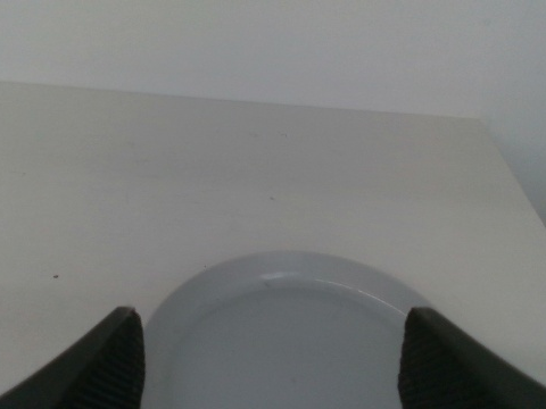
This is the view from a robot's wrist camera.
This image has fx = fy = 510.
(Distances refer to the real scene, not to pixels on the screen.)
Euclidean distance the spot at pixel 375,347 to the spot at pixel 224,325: 9.0cm
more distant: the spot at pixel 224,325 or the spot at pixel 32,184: the spot at pixel 32,184
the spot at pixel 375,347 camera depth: 30.5cm
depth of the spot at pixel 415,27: 57.9cm
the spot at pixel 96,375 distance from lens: 8.4cm
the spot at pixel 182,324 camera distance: 30.2cm
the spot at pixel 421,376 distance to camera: 10.8cm
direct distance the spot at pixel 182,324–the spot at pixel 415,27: 43.7cm
